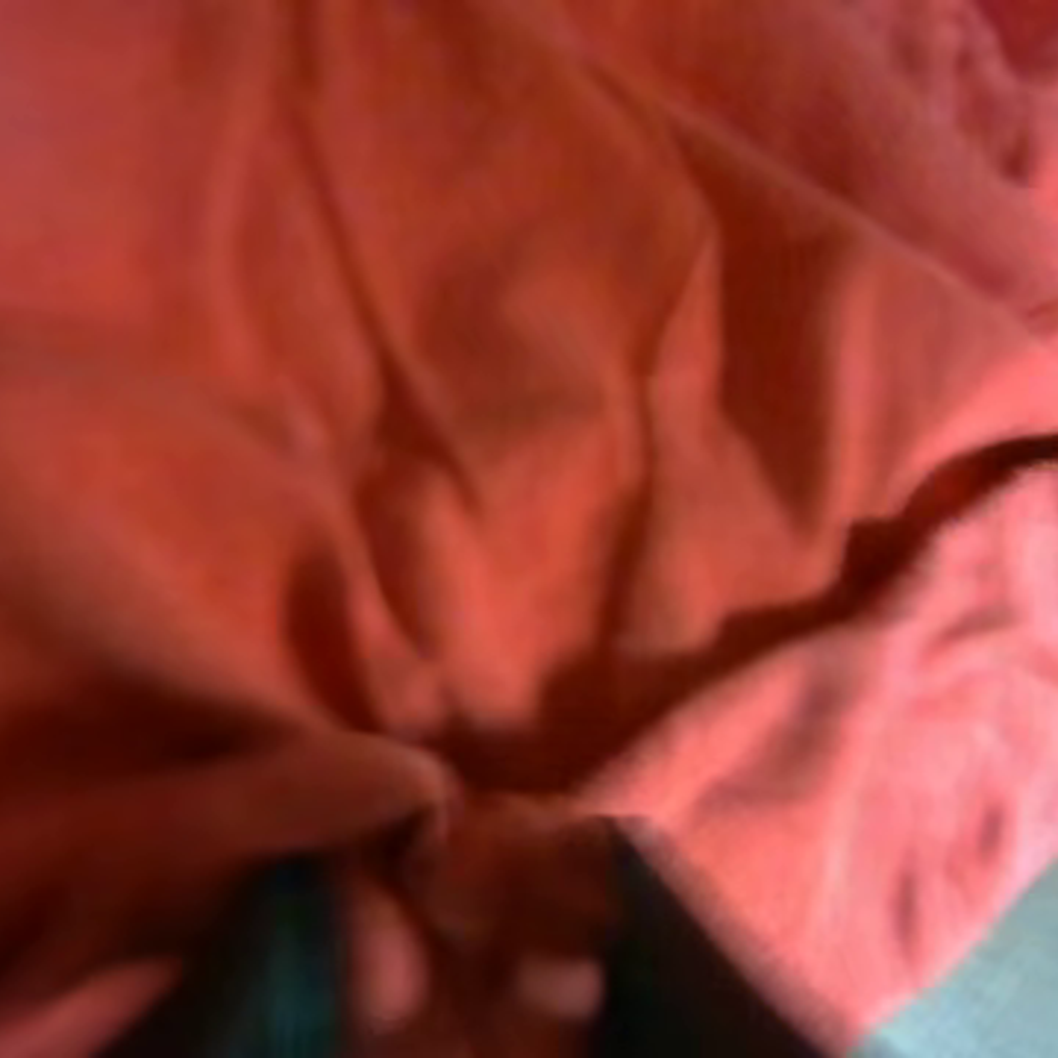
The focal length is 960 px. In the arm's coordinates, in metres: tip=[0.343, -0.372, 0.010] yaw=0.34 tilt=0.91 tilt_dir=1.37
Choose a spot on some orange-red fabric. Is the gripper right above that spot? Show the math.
Orange-red fabric: at (383, 436)
Spot straight below the gripper: (418, 865)
Error right in the picture ≈ -0.002 m
Error up in the picture ≈ 0.052 m
Picture right, in the arm's axes = (cos(yaw), sin(yaw)) = (cos(0.34), sin(0.34)) = (0.943, 0.333)
Picture up, in the arm's axes = (-sin(yaw), cos(yaw)) = (-0.333, 0.943)
Move = error right * picture right + error up * picture up = -0.002 * (0.943, 0.333) + 0.052 * (-0.333, 0.943) = (-0.019, 0.048) m
Goal = tip + move = (0.343, -0.372) + (-0.019, 0.048) = (0.324, -0.324) m
Distance to move = sqrt((-0.019)^2 + 0.048^2) = 0.052 m
Lined up (within 0.02 m)? 0.052 >= 0.02, so no
